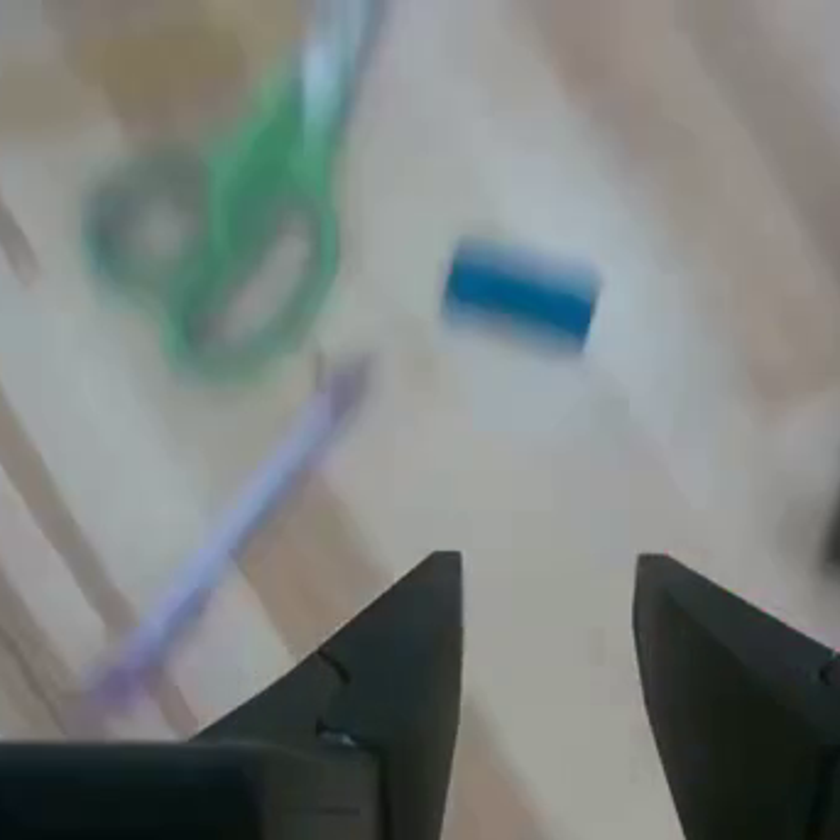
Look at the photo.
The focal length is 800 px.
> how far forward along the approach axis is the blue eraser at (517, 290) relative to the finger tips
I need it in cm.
17.2 centimetres.
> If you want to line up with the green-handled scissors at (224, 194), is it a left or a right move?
Left.
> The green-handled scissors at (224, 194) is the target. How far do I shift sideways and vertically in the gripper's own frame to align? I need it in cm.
Left 9.2 centimetres; up 4.2 centimetres.
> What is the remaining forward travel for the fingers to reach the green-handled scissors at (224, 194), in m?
0.172 metres.
